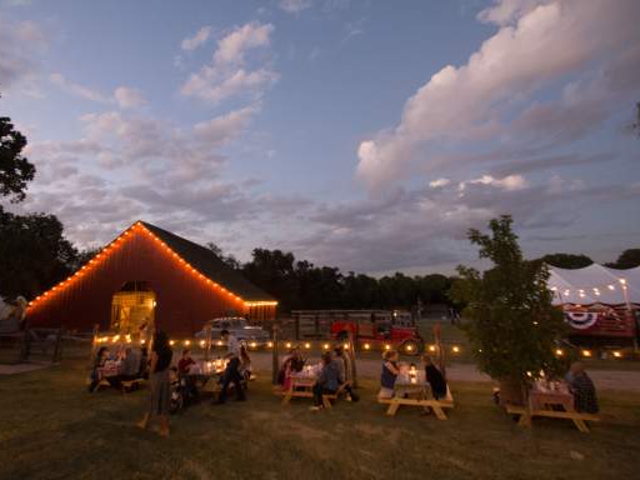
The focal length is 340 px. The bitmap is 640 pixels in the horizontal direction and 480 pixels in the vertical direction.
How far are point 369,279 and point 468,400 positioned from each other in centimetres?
5995

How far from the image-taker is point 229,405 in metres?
8.76

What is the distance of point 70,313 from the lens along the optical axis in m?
24.3

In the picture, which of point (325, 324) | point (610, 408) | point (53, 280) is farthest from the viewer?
point (53, 280)

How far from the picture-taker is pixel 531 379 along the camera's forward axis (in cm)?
673

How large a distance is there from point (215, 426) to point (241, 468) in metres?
2.19

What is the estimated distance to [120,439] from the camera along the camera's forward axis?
634cm

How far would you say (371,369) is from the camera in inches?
540

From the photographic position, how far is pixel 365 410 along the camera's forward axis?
8316 millimetres

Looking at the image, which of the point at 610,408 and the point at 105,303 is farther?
the point at 105,303

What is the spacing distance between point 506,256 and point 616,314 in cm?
1511

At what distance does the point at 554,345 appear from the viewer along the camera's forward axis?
264 inches

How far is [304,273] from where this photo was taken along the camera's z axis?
57232mm

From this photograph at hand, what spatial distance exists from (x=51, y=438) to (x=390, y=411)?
691cm

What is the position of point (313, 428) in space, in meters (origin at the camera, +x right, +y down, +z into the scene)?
(-0.15, 3.92, 7.09)

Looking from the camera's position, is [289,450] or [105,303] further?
[105,303]

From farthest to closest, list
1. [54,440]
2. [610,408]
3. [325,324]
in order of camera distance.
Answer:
[325,324] > [610,408] > [54,440]

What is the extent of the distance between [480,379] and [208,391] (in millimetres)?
8730

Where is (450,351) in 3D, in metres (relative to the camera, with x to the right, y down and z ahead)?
(6.86, 5.88, 18.07)

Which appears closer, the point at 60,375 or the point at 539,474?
the point at 539,474

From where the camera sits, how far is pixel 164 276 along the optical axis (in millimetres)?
23575

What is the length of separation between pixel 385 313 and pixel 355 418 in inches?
490

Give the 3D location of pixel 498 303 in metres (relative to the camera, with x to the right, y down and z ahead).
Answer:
(3.75, 1.33, 7.28)
